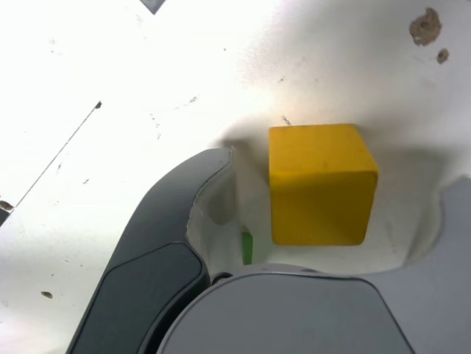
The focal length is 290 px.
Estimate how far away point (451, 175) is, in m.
0.146
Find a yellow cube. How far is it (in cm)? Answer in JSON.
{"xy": [322, 166], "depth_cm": 10.6}
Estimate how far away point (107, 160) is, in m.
0.161
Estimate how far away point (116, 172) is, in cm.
16.5
